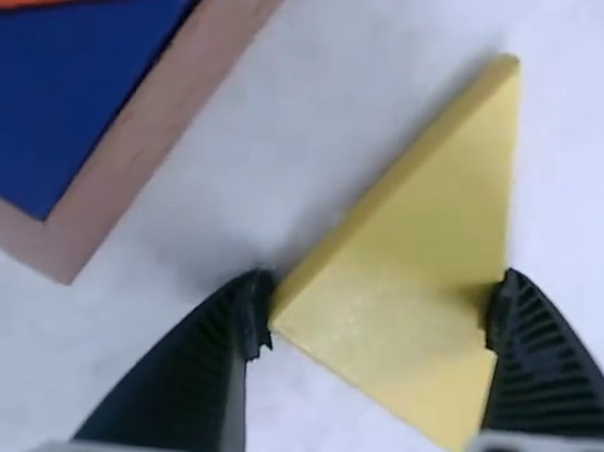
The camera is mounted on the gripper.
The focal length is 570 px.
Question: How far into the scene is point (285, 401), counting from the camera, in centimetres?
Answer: 14.2 cm

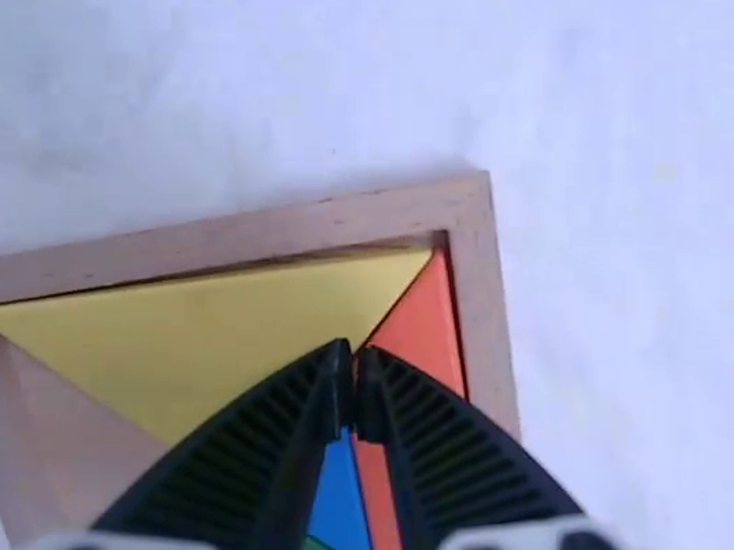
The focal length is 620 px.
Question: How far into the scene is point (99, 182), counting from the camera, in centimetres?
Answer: 13.1 cm

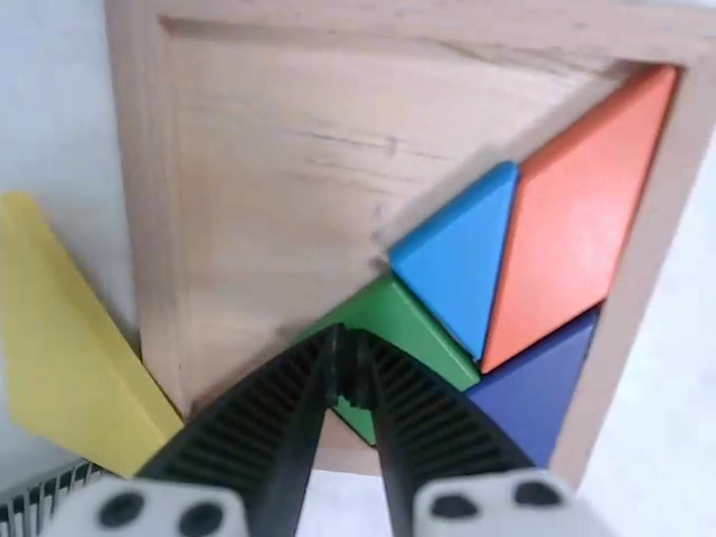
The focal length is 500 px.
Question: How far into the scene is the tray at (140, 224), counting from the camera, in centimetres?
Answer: 11.8 cm

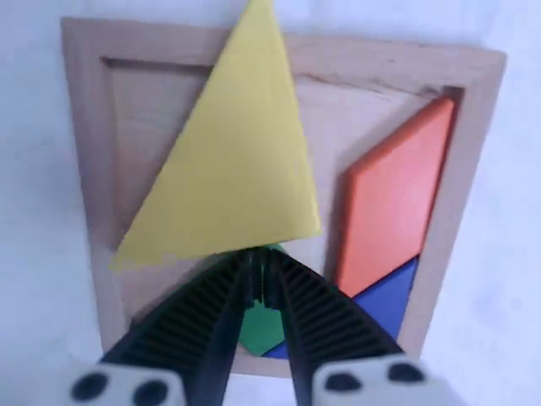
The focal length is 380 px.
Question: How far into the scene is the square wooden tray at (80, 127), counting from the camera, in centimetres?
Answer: 11.5 cm

